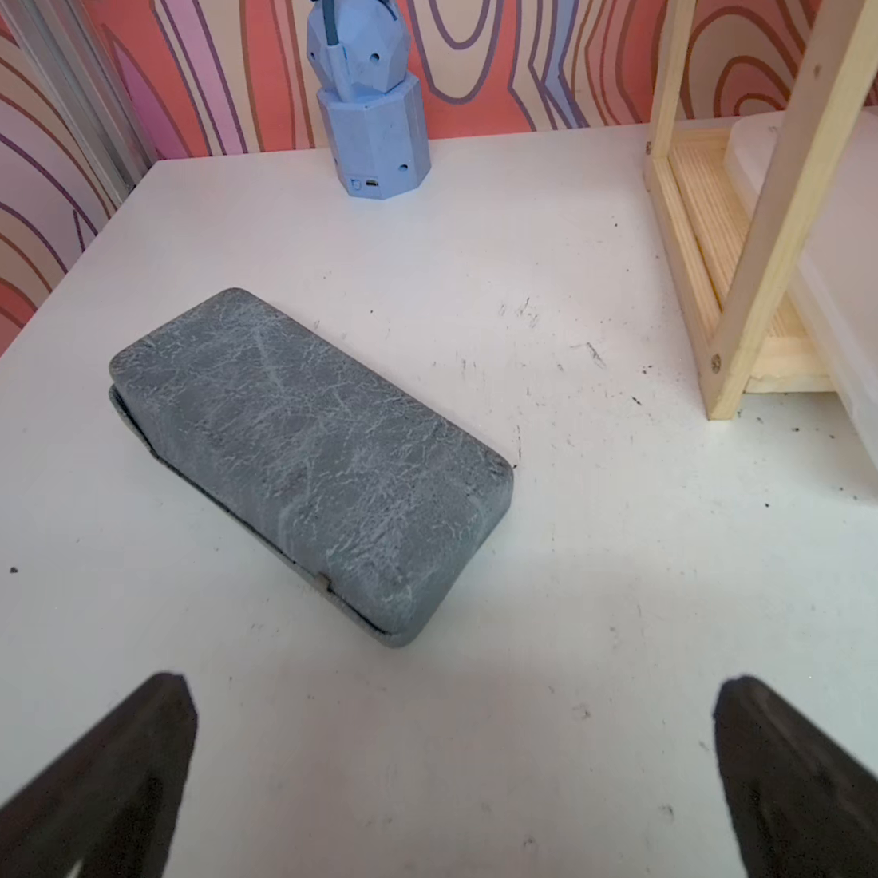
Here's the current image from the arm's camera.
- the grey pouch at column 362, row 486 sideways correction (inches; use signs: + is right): -1.2
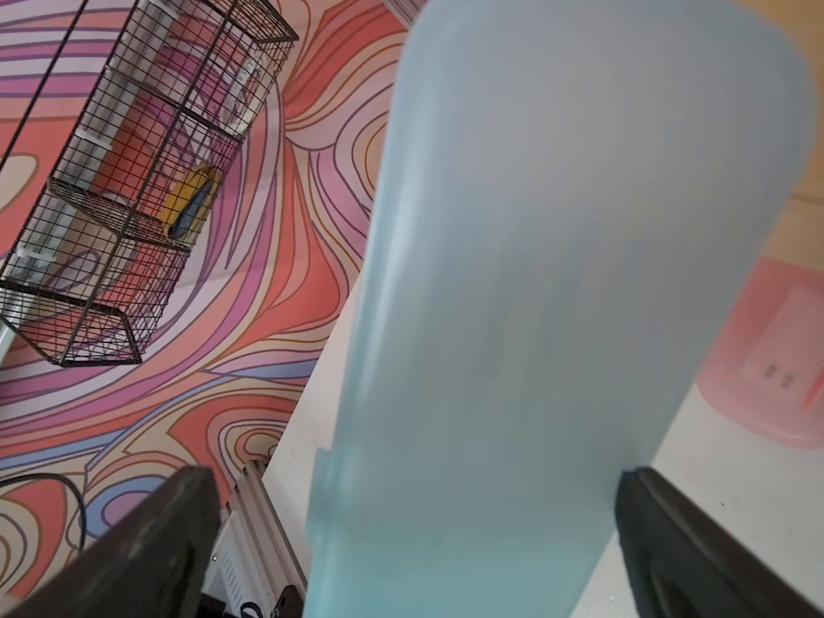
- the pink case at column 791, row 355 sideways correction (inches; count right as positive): 9.1
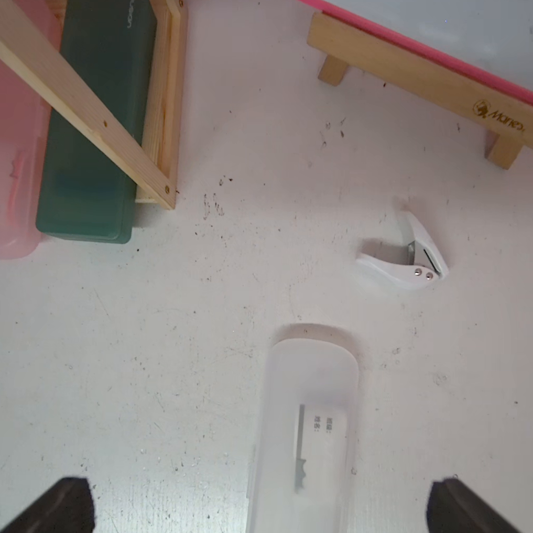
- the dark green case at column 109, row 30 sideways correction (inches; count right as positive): -5.1
